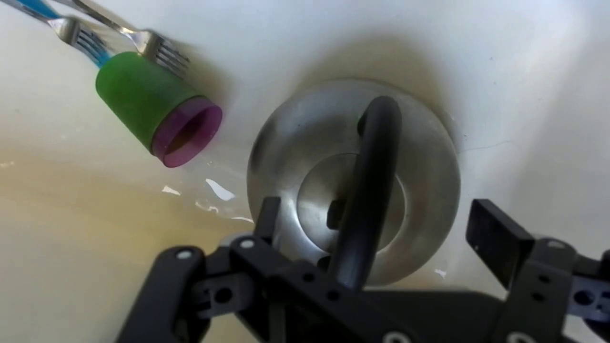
[request] How wide must the gripper open to fit around the green-and-purple tumbler? (in centimeters) Reply in plain English.
[reply] Measured across, the green-and-purple tumbler comes to 6.7 centimetres.
